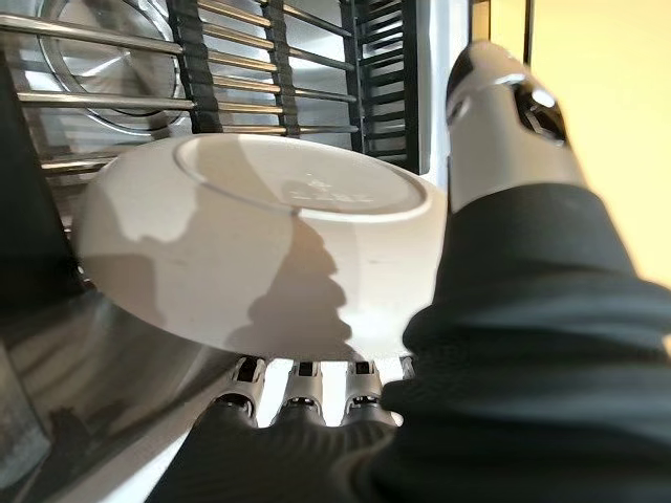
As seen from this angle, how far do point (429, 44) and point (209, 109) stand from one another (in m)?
0.233

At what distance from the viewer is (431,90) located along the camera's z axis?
338 millimetres

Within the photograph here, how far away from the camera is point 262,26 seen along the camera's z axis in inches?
10.21

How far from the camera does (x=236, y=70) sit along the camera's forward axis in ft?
0.798

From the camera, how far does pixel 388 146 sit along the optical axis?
1.156 feet

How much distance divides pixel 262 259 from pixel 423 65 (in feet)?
1.040

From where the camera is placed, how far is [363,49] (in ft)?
1.096

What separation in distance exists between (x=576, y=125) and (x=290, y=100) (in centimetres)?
34.4

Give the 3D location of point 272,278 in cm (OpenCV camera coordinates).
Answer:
(-1.7, 0.6, 8.9)

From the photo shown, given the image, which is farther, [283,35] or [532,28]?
[532,28]

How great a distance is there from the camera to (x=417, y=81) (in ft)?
1.040

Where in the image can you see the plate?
(262,236)

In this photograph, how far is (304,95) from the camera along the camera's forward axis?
29.7 cm

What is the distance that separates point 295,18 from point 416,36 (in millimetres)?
114

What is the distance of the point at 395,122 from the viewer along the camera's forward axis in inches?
13.45

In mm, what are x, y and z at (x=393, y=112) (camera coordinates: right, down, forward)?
(62, -151, 340)
